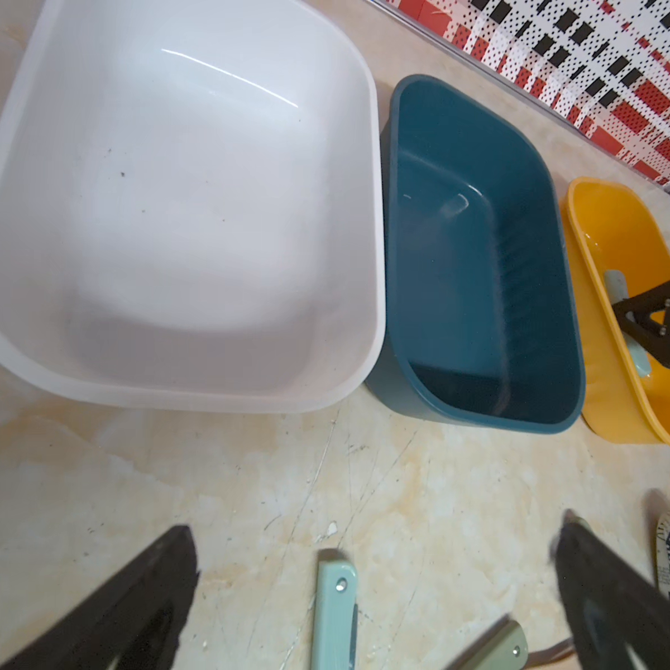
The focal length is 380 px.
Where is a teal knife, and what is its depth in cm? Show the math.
Position in the image: (334, 609)
Endpoints: (314, 608), (358, 611)
Size in the image = sqrt((358 - 314)^2 + (611 - 608)^2) = 44 px
Real size: about 2.4 cm
Depth = focal length * real size / size in the image = 380 * 2.4 / 44 = 20.7 cm
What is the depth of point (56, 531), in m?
0.162
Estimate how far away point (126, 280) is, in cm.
20.1
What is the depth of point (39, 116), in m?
0.154
